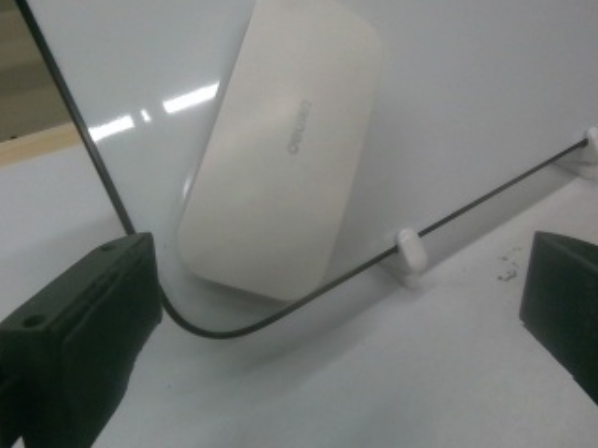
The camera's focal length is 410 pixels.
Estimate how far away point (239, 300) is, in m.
0.17
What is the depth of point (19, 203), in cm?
29.2
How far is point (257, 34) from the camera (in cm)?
17.0
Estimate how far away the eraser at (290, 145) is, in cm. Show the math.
Real size ≈ 6.4 cm
Edges: (215, 124), (357, 164)
Size in pixels = √((357 - 215)² + (164 - 124)²) = 148 px
Distance = focal length · real size / size in pixels = 410 · 6.4 / 148 = 17.7 cm
